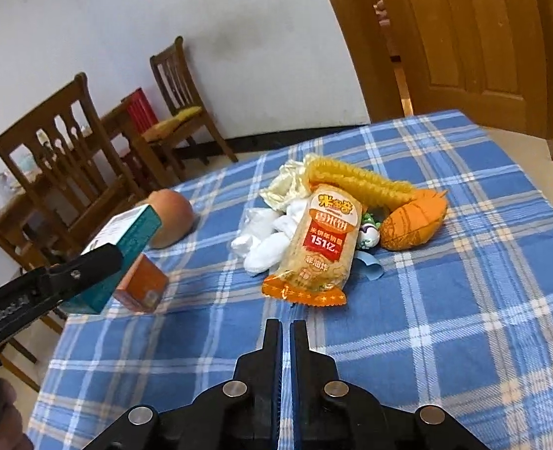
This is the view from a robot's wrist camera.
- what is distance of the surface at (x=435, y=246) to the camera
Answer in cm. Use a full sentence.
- From the lens, the surface at (x=435, y=246) is about 20.6 cm away.
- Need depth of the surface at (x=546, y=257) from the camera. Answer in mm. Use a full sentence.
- The surface at (x=546, y=257) is at a depth of 152 mm.
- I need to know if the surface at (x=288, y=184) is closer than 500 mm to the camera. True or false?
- True.
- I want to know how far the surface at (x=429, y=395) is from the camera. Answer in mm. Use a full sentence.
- The camera is separated from the surface at (x=429, y=395) by 131 mm.
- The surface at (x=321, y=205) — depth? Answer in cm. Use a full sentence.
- In this image, the depth of the surface at (x=321, y=205) is roughly 21.3 cm.
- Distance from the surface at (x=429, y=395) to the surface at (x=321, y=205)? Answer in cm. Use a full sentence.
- The real-world distance between the surface at (x=321, y=205) and the surface at (x=429, y=395) is approximately 14.2 cm.
